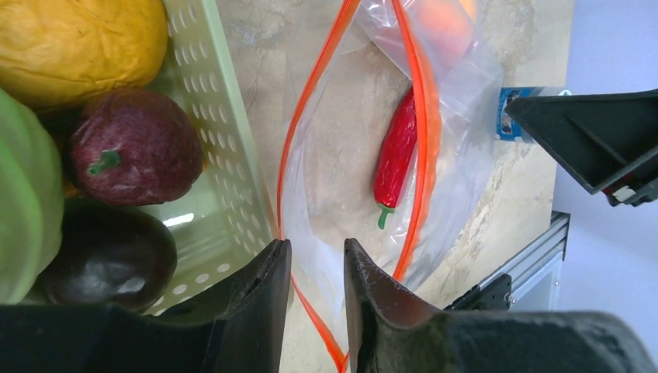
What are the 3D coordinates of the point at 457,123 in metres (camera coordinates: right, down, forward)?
(0.136, -0.072, 0.365)

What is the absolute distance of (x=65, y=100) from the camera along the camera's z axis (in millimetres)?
142

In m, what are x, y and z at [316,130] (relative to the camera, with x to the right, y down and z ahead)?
(-0.014, -0.049, 0.272)

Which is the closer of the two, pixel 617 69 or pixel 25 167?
pixel 25 167

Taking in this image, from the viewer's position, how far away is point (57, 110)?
0.473ft

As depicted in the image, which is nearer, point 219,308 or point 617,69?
point 219,308

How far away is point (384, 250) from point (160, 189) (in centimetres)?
25.3

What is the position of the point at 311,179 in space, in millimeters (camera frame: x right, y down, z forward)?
(-18, -9, 279)

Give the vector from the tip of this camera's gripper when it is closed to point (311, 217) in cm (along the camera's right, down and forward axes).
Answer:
(-1.2, 0.0, 14.2)

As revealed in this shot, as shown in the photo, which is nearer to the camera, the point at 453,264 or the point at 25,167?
the point at 25,167

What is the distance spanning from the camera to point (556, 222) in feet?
1.985

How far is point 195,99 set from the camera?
187 mm

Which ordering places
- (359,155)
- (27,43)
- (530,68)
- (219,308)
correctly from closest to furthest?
(219,308) < (27,43) < (359,155) < (530,68)

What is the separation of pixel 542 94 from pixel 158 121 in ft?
1.223

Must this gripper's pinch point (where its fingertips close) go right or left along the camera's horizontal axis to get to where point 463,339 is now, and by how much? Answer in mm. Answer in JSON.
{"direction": "right", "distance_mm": 20}

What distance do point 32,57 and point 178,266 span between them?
0.142m

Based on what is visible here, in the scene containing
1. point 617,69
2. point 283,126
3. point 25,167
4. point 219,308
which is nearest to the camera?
point 219,308

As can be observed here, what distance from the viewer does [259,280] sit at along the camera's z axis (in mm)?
94

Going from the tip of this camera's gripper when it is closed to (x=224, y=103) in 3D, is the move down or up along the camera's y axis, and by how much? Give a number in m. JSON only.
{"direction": "up", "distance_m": 0.064}

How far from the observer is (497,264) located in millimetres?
511

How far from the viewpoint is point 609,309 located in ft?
1.975

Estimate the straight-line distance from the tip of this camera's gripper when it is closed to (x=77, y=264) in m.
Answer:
0.112

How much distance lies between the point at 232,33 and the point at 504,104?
31.3 cm

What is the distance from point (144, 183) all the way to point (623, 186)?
0.891ft

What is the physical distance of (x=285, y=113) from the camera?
25.4 centimetres

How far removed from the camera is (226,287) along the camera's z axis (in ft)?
0.291

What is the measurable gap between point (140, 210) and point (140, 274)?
55 mm
